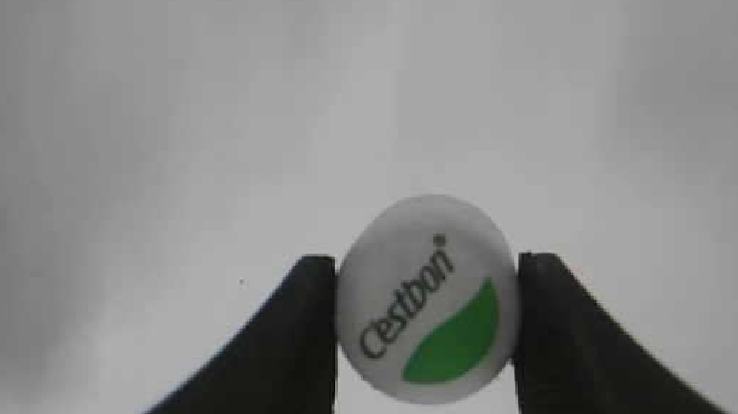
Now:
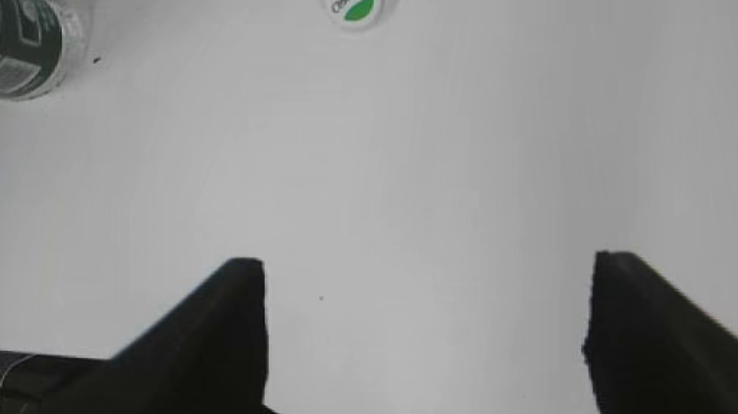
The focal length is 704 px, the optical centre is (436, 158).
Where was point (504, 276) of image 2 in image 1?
out of view
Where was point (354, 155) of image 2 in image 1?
out of view
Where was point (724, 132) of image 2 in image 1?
out of view
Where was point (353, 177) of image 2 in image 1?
out of view
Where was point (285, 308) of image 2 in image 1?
out of view
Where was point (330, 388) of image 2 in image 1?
out of view
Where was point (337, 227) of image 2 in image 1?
out of view
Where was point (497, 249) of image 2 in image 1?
out of view
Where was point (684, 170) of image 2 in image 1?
out of view
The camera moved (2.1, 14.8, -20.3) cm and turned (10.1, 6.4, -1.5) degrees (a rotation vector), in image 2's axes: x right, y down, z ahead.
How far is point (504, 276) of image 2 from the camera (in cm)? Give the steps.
In image 1: out of view, so can't triangulate
Depth by eye ~ 38.6 cm
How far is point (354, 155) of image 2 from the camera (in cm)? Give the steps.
In image 1: out of view, so can't triangulate
Depth by eye ~ 38.5 cm
